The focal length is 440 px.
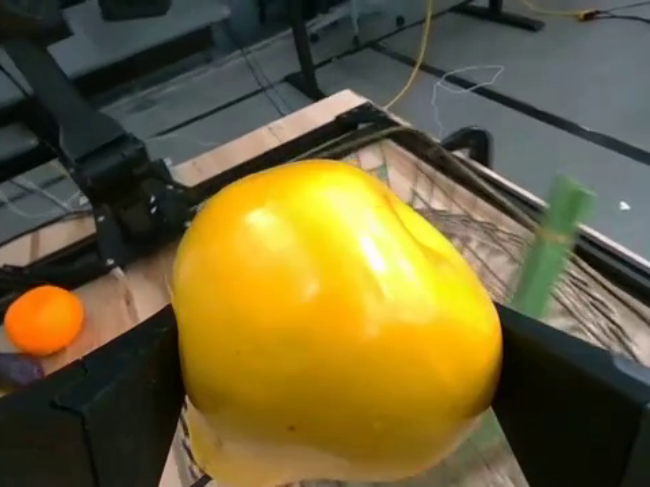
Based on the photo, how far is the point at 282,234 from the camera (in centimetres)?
8.1

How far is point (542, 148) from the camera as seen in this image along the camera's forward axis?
1.892 m

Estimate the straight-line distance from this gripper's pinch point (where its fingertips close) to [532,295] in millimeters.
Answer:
207

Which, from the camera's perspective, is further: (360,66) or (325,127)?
(360,66)

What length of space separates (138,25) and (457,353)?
1.000 m

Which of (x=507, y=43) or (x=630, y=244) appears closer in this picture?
(x=630, y=244)

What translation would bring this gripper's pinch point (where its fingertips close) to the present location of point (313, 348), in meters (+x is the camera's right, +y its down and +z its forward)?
(-0.005, 0.000, -0.034)

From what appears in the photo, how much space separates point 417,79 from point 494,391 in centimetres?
266.7

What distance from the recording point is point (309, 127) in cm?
69.0

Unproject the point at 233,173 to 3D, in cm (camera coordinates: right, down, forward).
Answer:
(-13.3, -10.1, 62.6)

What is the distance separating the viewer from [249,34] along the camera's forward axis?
10.635 feet

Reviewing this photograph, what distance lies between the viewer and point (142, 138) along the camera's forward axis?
2.654 metres

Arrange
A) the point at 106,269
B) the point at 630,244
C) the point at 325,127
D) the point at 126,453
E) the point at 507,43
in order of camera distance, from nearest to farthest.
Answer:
the point at 126,453, the point at 106,269, the point at 325,127, the point at 630,244, the point at 507,43

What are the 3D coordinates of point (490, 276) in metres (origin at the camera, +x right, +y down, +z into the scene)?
(0.158, 0.032, 0.430)

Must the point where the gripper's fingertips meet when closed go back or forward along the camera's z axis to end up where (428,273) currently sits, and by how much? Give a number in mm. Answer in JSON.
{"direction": "back", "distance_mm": 27}

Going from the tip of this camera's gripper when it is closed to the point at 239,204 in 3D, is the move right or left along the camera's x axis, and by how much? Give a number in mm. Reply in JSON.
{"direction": "left", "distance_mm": 20}

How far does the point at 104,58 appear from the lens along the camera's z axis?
77.0cm

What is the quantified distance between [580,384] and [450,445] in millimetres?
27

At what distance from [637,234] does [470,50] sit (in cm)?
163.0

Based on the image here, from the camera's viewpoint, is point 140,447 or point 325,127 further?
point 325,127

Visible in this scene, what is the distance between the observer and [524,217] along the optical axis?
46.2cm

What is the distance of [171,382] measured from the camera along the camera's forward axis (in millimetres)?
86

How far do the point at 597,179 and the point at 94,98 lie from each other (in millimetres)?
1715

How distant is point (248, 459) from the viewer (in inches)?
3.49

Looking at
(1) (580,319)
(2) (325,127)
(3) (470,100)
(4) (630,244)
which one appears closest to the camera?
(1) (580,319)

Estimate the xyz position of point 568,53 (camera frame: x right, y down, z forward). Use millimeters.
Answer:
(1290, -1015, 2409)

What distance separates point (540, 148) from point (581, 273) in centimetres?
168.3
